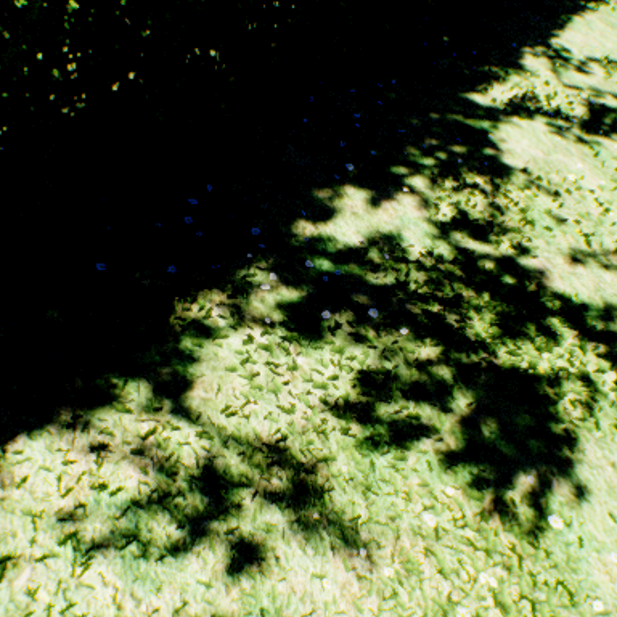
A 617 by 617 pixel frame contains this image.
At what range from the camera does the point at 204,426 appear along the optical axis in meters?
3.55

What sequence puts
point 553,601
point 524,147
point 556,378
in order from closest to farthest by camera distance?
point 553,601
point 556,378
point 524,147

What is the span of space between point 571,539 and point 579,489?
0.44m

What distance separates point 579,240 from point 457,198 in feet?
5.11

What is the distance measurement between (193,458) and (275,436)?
1.98 ft

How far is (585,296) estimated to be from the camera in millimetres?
5655

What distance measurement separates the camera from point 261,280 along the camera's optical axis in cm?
451

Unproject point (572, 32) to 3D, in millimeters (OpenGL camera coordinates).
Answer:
(5340, 5588, -10900)

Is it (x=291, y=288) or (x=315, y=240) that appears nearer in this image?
(x=291, y=288)

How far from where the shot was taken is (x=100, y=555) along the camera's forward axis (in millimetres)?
2890

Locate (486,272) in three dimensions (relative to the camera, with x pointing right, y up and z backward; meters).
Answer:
(1.79, 0.36, -5.36)

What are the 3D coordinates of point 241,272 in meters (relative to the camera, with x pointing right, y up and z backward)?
(-0.60, 0.31, -4.51)

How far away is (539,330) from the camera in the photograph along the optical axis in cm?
505

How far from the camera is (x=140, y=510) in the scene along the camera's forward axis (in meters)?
3.10

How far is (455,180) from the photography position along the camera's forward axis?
6.30 metres

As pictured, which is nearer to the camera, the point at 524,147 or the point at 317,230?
the point at 317,230

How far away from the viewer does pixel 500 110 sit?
25.7ft

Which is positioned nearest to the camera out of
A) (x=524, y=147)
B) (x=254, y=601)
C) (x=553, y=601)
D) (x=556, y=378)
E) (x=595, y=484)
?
(x=254, y=601)

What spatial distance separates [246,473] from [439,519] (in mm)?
1408

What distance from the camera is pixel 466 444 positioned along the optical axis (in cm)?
407

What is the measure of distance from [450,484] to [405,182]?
139 inches

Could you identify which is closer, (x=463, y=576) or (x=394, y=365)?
(x=463, y=576)

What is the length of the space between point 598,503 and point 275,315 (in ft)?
9.64
